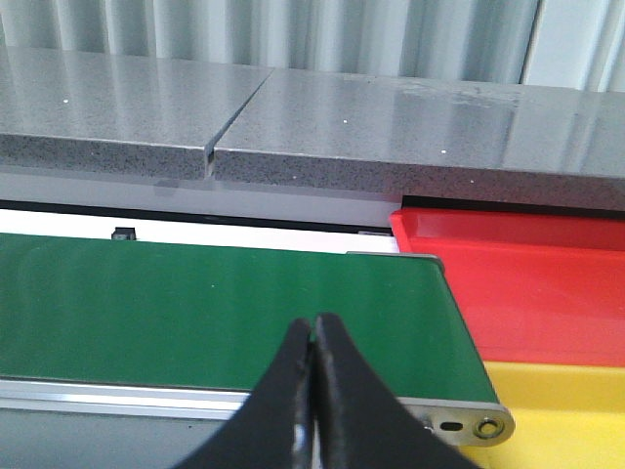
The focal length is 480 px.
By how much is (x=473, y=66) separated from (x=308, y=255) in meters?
0.86

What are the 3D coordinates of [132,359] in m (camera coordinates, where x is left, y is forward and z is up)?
(0.097, 0.265, -0.074)

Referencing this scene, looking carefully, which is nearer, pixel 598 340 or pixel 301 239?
pixel 598 340

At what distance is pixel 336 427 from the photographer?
0.07 meters

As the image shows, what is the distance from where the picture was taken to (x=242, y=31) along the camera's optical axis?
103.4 cm

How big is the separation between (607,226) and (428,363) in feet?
1.31

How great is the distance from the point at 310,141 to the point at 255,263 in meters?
0.25

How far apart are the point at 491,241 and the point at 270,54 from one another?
0.67 m

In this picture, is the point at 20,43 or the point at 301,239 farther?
the point at 20,43

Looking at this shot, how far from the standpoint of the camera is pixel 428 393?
256 millimetres

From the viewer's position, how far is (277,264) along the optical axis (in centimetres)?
36.2

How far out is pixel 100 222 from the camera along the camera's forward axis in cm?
55.2

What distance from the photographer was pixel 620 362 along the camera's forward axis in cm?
34.3

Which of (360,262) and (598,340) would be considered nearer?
(360,262)

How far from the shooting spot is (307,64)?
1.07 m

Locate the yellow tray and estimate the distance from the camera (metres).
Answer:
(576,411), 0.342 metres

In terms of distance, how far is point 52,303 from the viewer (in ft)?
1.00

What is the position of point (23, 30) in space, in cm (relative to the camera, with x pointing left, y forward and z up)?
(61.8, 104.9, 41.7)

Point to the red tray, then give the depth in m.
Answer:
[527,283], 0.497 m
